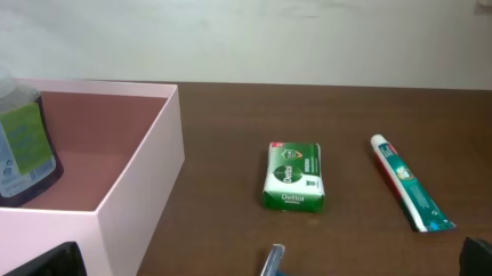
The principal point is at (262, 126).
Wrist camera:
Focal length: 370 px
What is the position of the green soap pack expressed in the camera frame? Axes: x right, y down, z forward. Answer in millimeters. -> [28, 56, 346]
